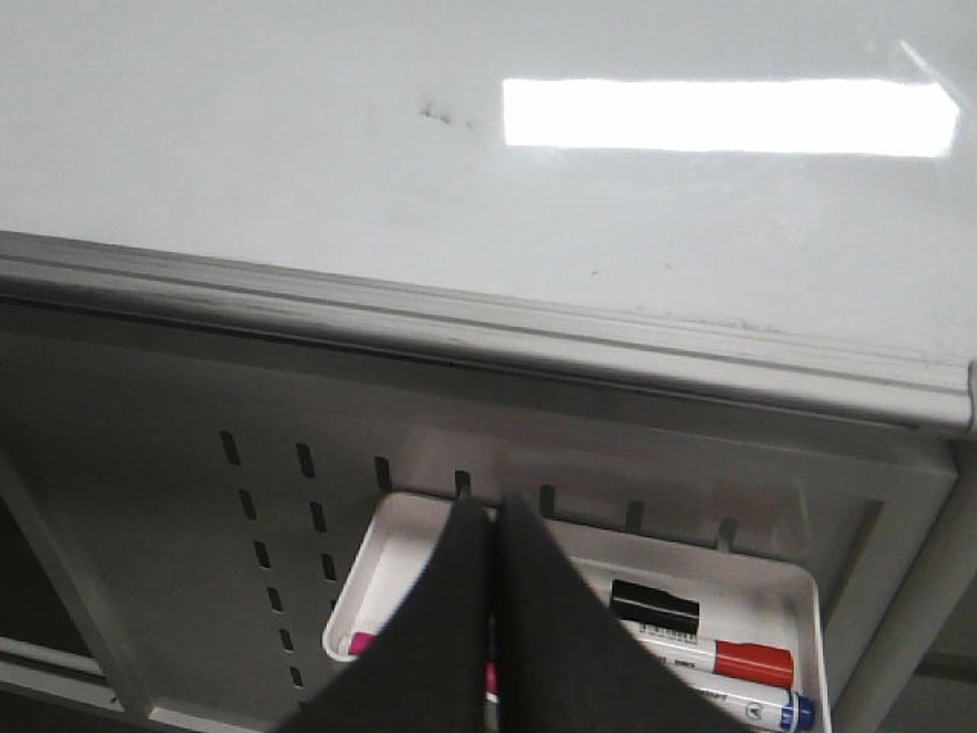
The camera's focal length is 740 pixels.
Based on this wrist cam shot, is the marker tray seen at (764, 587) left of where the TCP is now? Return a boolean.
false

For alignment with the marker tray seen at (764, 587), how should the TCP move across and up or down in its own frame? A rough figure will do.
The gripper should go 0.13 m right and 0.15 m down.

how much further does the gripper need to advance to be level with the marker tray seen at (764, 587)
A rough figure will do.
That'd be 0.18 m.

